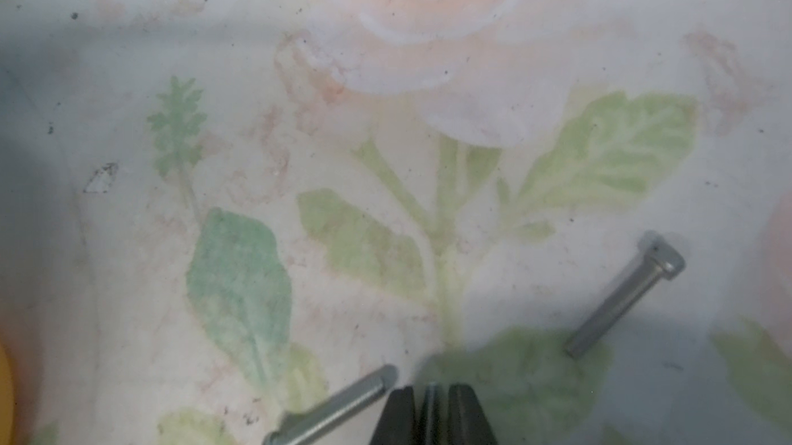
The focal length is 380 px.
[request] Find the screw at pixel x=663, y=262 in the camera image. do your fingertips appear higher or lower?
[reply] lower
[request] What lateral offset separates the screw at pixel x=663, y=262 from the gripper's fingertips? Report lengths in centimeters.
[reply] right by 6.1 centimeters
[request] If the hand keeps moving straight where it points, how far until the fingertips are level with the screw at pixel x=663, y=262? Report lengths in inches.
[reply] approx. 0.7 inches
